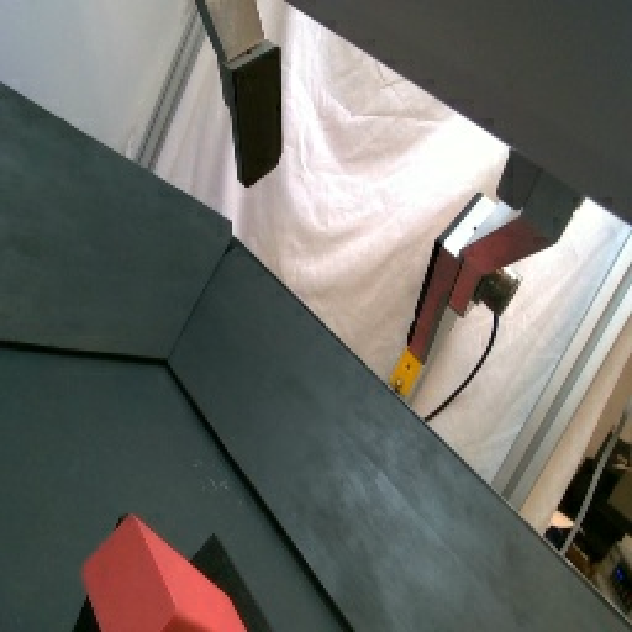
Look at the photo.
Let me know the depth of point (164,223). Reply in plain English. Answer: Close to 22.2 inches.
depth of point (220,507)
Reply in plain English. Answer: 15.9 inches, roughly.
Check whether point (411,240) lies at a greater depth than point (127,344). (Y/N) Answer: Y
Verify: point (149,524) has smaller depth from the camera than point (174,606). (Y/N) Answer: N
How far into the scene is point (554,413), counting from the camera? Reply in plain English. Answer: Around 18.8 inches.
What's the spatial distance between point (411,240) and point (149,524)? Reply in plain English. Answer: That's roughly 18.3 inches.
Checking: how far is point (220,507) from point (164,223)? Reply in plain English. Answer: ~12.7 inches
